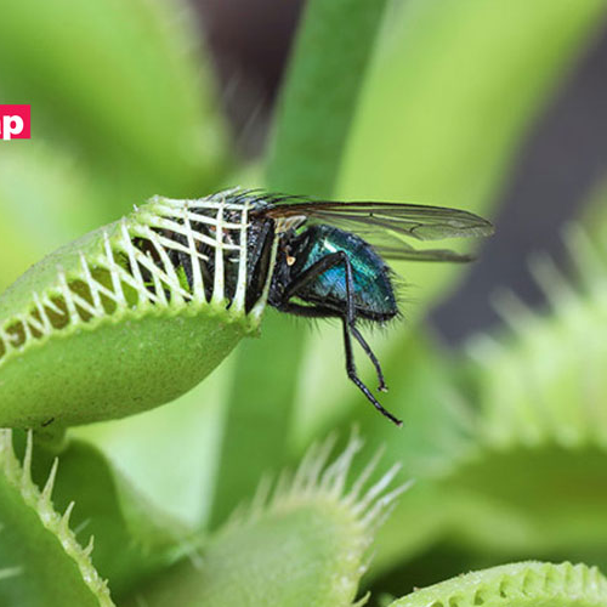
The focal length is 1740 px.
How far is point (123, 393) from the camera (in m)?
0.06
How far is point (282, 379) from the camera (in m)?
0.08
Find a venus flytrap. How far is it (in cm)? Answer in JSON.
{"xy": [108, 321], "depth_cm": 5.8}
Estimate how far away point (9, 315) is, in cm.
5.7
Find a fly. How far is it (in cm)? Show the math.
Pixel: (342, 259)
Opposite edges: (189, 278), (471, 259)
Size in pixels = √((471 − 189)² + (278 − 259)²) = 283 px
True size ≈ 1.1 cm
Depth = focal length × true size ÷ size in pixels = 1740 × 1.1 ÷ 283 = 6.8 cm
